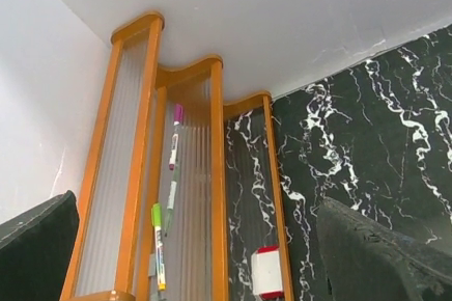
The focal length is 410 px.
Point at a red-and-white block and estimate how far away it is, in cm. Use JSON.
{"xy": [265, 260], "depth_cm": 64.5}
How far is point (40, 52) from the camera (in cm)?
57.9
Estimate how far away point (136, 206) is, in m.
0.47
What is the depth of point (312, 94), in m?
0.80
